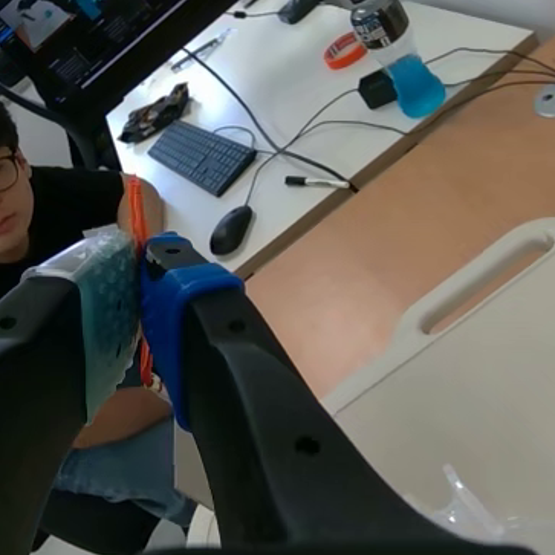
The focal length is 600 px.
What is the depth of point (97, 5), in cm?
123.0
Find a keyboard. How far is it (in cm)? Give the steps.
Location: (211, 161)
Endpoints: (187, 178), (214, 133)
Size in pixels = √((214 − 187)² + (178 − 133)²) = 52 px
Physical size ≈ 11.7 cm
Distance from the camera = focal length × physical size ÷ size in pixels = 600 × 11.7 ÷ 52 = 135.0 cm
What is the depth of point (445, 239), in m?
0.743
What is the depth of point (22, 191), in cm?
92.8
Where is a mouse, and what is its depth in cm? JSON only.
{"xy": [231, 228], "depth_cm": 100.6}
